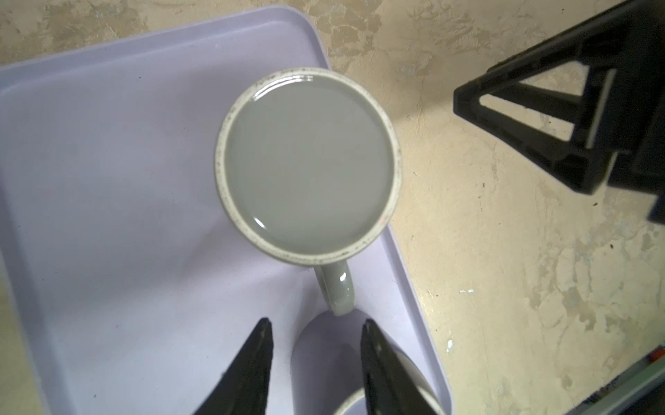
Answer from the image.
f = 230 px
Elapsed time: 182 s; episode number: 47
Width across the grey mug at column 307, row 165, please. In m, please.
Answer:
0.075m
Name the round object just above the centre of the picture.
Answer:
It is a grey mug with a pale rim.
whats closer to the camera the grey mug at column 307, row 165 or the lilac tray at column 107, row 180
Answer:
the grey mug
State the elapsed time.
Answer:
The elapsed time is 182 s.
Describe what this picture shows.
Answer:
A grey mug and part of a lilac cup are seen over a lilac tray on a worn beige surface, with black gripper fingers at the bottom edge and another black gripper-like part at the upper right.
